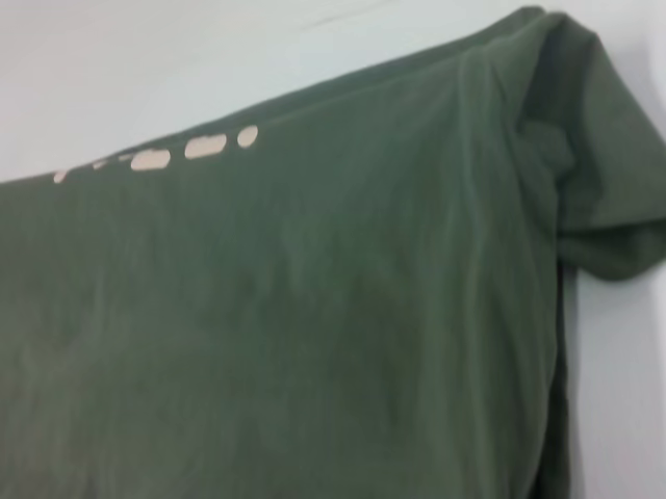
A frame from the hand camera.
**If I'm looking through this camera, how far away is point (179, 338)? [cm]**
33.0 centimeters

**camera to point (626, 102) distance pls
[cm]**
26.8 centimeters

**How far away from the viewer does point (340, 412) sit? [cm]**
26.4 centimeters

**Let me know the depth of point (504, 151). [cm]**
27.1 centimeters

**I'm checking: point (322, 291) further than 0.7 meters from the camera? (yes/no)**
no

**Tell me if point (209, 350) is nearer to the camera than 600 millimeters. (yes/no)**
yes

